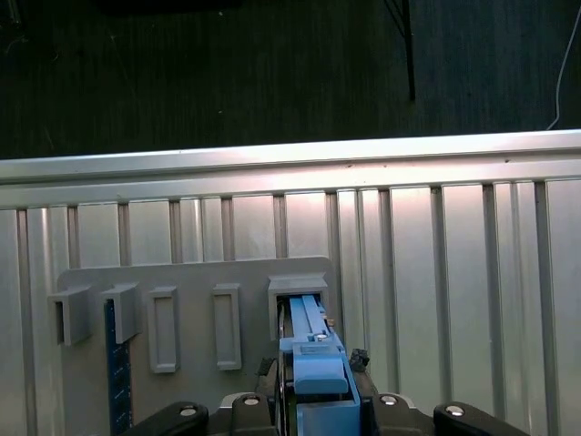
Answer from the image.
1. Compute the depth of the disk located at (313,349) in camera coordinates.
The disk located at (313,349) sits about 13.2 cm away.
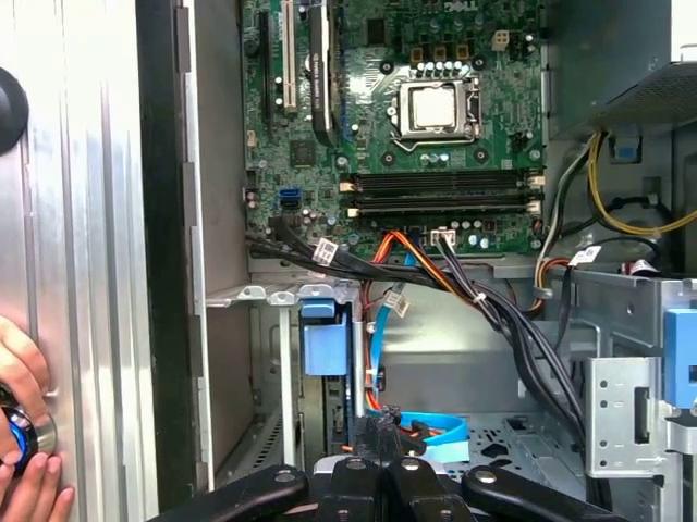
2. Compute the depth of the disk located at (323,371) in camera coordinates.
The disk located at (323,371) sits about 22.4 cm away.
